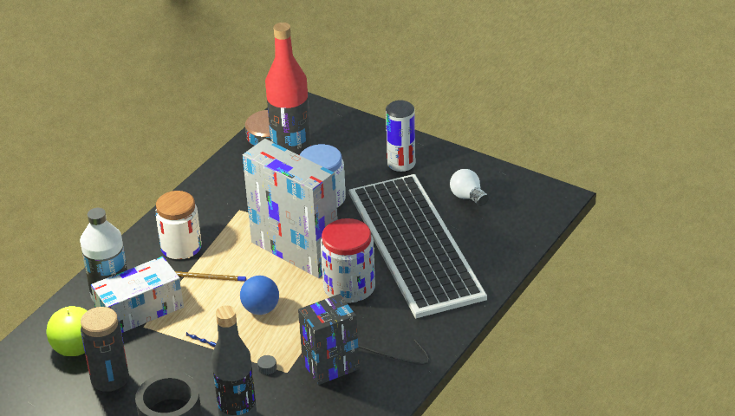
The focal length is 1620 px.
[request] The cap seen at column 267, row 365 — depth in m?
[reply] 2.6 m
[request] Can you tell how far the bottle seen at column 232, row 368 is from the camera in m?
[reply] 2.5 m
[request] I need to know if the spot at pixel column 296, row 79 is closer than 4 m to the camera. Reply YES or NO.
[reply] YES
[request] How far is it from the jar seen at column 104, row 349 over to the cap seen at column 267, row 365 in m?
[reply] 0.3 m
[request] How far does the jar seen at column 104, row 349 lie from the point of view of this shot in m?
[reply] 2.6 m
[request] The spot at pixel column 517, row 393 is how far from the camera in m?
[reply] 3.6 m
